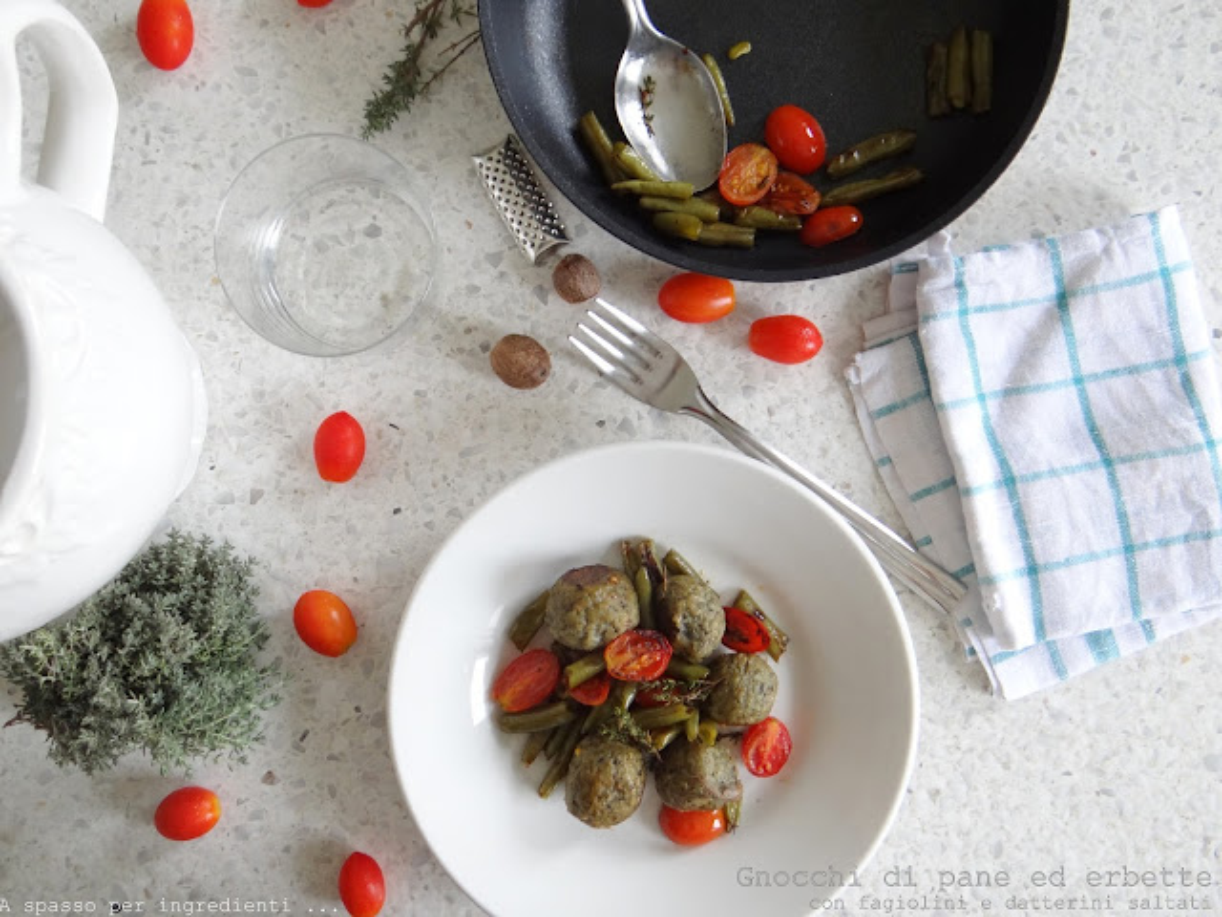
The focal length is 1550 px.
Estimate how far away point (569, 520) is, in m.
0.624
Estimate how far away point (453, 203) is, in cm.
65.1
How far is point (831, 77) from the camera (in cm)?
64.3
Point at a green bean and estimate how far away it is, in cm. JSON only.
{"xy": [873, 188], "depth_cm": 63.1}
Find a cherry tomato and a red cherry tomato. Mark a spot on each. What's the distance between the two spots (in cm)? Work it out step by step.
Cherry tomato: at (785, 339), depth ≈ 63.6 cm
Red cherry tomato: at (695, 297), depth ≈ 63.5 cm
Difference in the image plane ≈ 4.1 cm
Depth difference = 63.6 − 63.5 = 0.1 cm
Distance = √(difference in the image plane² + depth difference²) = √(4.1² + 0.1²) = 4.1 cm
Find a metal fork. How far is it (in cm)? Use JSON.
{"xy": [688, 398], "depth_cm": 63.7}
